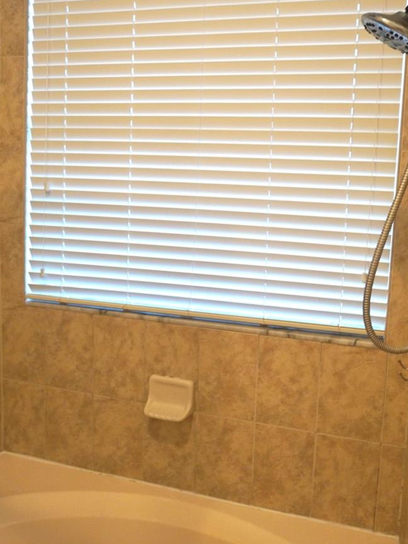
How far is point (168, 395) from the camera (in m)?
1.523
